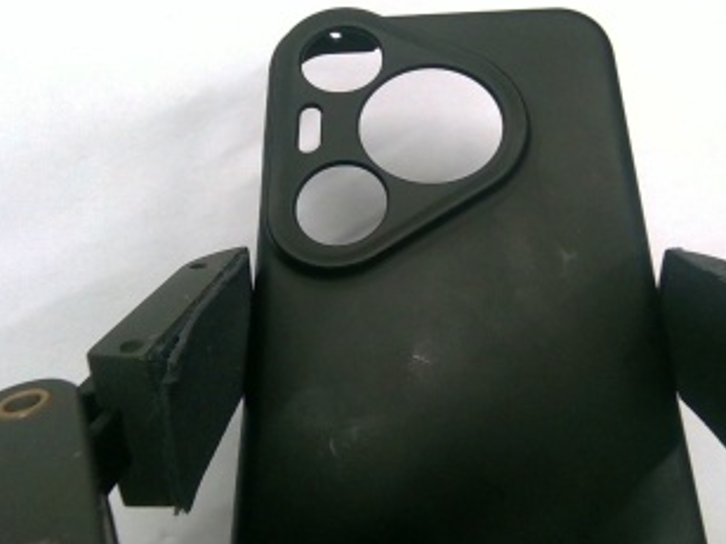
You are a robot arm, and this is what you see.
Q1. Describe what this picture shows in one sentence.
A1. A black phone case with a rounded triangular camera cutout area sits between two dark gripper fingers against a plain white background.

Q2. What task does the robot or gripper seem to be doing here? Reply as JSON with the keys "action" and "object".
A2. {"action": "gripping", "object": "black phone case"}

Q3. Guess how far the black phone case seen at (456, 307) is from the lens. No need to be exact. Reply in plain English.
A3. Roughly 3 in from the viewpoint.

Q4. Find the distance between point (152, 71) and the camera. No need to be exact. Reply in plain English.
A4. I'd estimate 6 in.

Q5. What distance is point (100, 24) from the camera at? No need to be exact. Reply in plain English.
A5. Estimated at 7 in.

